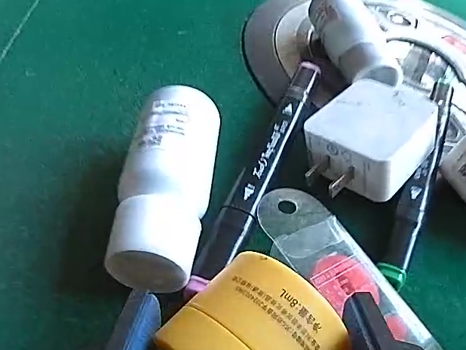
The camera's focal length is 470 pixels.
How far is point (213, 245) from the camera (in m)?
0.167
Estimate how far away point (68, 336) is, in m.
0.148
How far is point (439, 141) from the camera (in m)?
0.209
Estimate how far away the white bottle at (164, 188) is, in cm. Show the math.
Real size: about 3.2 cm
Edges: (119, 180), (208, 196)
Size in pixels = sqrt((208 - 119)^2 + (196 - 180)^2) = 90 px
Distance from the camera = focal length * real size / size in pixels = 470 * 3.2 / 90 = 16.7 cm
